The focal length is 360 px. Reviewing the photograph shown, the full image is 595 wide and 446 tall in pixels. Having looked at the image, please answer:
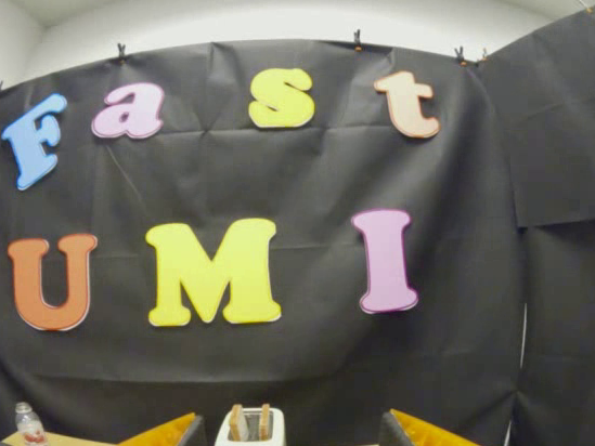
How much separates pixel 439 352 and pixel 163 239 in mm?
866

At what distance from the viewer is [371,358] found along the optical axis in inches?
34.21

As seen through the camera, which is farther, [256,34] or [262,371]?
[256,34]

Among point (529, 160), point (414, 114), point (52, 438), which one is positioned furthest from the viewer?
point (414, 114)

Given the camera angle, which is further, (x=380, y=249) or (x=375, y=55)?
(x=375, y=55)

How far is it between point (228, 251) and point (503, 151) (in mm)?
1015

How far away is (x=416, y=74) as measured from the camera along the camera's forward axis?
3.885ft

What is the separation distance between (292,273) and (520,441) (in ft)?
3.14

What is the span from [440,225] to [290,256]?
457 millimetres

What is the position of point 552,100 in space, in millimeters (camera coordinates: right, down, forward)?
(805, -501, 828)

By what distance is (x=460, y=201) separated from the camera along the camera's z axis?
3.320 ft

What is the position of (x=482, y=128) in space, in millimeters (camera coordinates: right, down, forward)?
(660, -418, 1097)

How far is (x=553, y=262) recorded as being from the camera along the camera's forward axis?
32.04 inches

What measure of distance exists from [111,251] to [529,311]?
4.110 ft

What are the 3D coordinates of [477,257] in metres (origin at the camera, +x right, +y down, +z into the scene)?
(0.543, 0.096, 0.952)

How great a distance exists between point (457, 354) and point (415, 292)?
9.85 inches

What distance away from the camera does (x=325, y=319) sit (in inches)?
34.97

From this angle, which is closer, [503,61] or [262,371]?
[262,371]

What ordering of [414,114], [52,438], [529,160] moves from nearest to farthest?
1. [52,438]
2. [529,160]
3. [414,114]

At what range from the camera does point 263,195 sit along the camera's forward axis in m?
1.00

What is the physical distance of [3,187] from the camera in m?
0.80

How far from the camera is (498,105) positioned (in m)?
1.11

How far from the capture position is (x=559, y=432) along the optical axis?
0.58m
